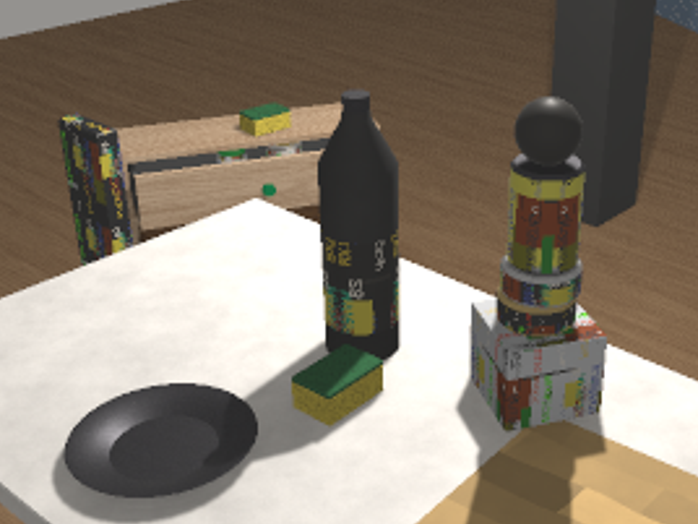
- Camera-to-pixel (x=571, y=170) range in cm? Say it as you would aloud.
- one hundred one centimetres
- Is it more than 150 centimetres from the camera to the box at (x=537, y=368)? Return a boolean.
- false
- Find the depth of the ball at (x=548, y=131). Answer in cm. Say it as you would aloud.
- ninety-eight centimetres
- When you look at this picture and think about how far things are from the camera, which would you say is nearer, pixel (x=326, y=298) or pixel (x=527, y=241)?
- pixel (x=527, y=241)
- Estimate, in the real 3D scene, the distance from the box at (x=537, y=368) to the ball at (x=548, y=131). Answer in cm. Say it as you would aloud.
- twenty-five centimetres
